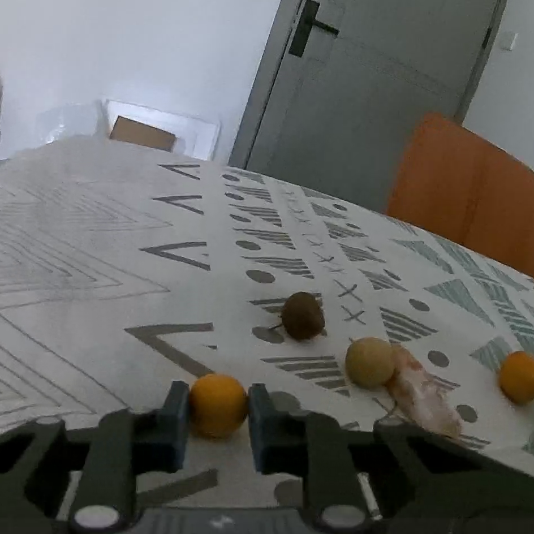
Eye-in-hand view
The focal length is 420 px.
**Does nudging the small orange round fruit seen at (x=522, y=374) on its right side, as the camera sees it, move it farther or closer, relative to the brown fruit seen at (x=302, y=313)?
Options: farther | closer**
closer

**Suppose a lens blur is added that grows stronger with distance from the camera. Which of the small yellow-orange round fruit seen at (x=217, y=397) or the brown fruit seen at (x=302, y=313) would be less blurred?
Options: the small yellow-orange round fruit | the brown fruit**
the small yellow-orange round fruit

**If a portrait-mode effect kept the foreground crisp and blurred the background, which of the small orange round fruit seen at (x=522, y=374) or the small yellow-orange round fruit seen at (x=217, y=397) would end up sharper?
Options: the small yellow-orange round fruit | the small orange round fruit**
the small yellow-orange round fruit

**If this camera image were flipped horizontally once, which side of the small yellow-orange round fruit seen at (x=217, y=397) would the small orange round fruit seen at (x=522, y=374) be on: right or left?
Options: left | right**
left

